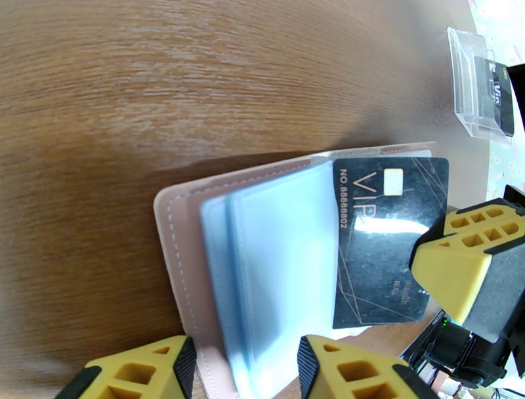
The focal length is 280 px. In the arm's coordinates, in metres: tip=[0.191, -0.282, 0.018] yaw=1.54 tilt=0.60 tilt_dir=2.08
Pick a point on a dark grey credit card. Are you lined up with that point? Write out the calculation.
Dark grey credit card: at (387, 242)
Going straight down, the gripper lands at: (250, 337)
Offset right in the picture ≈ 0.058 m
Offset up in the picture ≈ 0.031 m
Picture right, in the arm's axes = (cos(yaw), sin(yaw)) = (cos(1.54), sin(1.54)) = (0.031, 1.000)
Picture up, in the arm's axes = (-sin(yaw), cos(yaw)) = (-1.000, 0.031)
Move = offset right · picture right + offset up · picture up = 0.058 · (0.031, 1.000) + 0.031 · (-1.000, 0.031) = (-0.029, 0.059) m
New position = tip + move = (0.191, -0.282) + (-0.029, 0.059) = (0.162, -0.223) m
Length of the move = √((-0.029)² + 0.059²) = 0.066 m
Lined up (within 0.02 m)? 0.066 ≥ 0.02, so no
